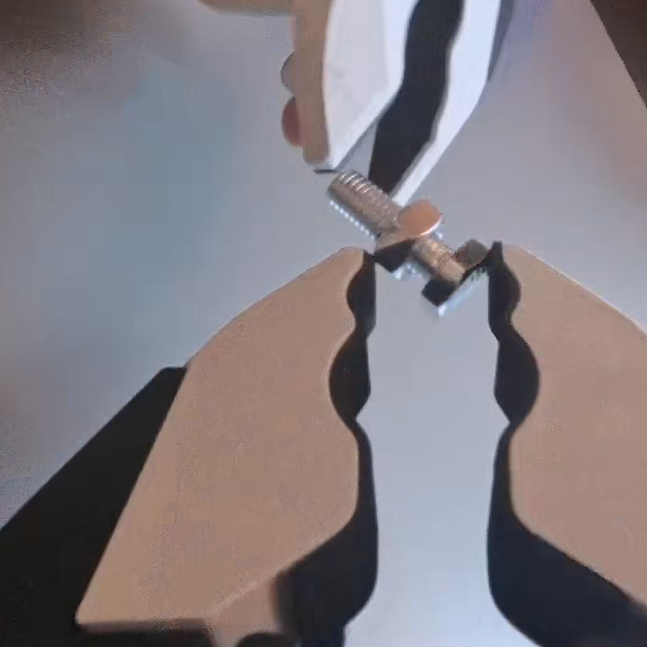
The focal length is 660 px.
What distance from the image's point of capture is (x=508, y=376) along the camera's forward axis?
0.326 feet

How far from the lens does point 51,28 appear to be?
8.87 inches

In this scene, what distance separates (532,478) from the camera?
0.075 meters

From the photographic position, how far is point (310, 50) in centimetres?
12.5

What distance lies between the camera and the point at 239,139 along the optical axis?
24.1 cm

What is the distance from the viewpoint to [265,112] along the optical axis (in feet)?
0.830

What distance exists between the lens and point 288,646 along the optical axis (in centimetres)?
6.3
